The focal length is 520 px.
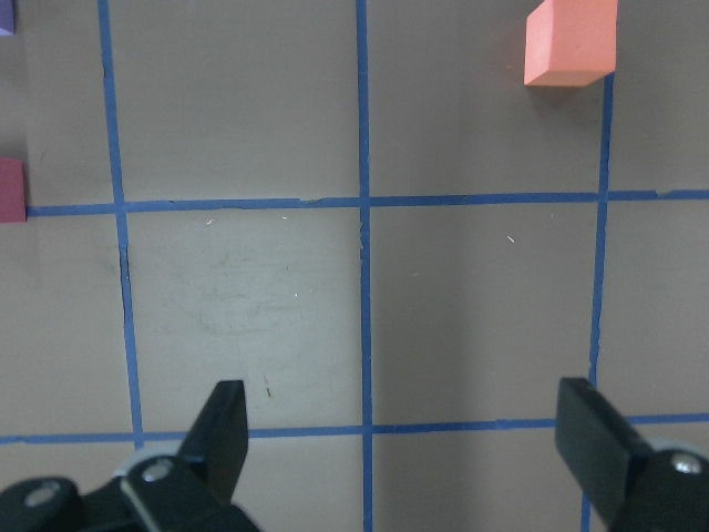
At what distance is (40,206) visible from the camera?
509 millimetres

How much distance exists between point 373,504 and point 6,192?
0.489 metres

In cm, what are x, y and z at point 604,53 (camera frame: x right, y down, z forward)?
(20.6, -18.1, 44.3)

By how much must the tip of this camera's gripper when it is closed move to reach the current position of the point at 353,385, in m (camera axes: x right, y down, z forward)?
(-0.021, 0.089, 0.388)

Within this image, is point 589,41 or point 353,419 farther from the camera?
point 353,419

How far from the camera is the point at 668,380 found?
1.828 feet

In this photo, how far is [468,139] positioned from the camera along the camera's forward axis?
51.2cm

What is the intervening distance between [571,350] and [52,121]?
56.9 centimetres

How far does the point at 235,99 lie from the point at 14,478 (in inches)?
18.28

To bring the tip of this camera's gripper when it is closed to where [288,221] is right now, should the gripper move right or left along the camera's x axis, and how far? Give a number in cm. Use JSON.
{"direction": "left", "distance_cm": 8.6}

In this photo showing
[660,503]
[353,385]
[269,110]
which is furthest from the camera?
[353,385]

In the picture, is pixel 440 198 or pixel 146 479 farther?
pixel 440 198

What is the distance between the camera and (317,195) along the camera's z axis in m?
0.516

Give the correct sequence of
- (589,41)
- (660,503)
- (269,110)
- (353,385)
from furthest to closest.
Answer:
(353,385) > (269,110) > (589,41) > (660,503)

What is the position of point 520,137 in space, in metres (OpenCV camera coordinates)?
(0.155, -0.125, 0.513)

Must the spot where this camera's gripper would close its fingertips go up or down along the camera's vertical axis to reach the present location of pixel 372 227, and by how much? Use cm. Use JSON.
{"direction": "up", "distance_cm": 7.6}

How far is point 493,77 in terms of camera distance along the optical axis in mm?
504

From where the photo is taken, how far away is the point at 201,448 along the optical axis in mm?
110

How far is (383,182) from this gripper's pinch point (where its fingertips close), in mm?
376

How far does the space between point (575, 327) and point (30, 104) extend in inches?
23.09

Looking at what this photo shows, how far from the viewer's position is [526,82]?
500 mm

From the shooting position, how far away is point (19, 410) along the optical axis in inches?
21.24

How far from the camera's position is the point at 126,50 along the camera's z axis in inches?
19.25

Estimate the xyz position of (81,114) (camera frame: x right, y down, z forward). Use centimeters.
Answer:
(-27.1, -14.4, 49.6)

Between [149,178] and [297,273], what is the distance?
0.563 feet

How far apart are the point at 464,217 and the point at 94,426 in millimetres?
443

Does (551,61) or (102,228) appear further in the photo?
(102,228)
